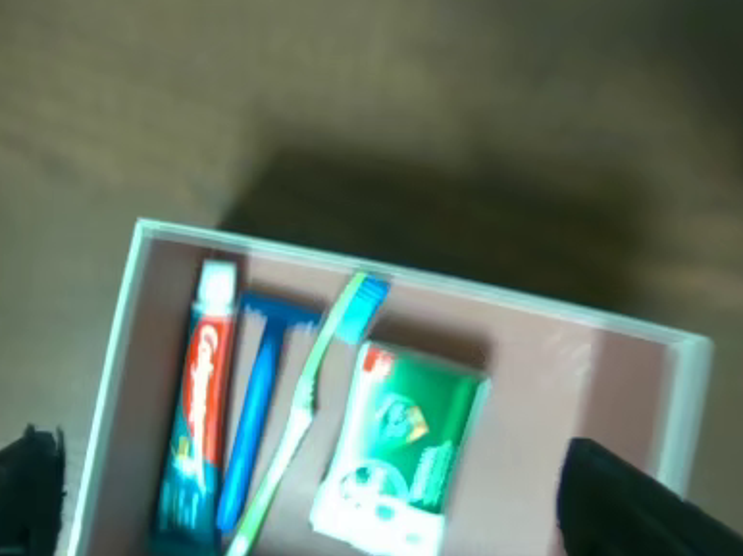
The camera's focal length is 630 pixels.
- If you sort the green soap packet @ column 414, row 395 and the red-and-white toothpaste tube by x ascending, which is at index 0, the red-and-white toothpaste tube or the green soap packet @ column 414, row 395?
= the red-and-white toothpaste tube
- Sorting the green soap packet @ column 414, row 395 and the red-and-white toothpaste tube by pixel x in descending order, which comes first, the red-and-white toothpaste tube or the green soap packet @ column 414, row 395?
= the green soap packet
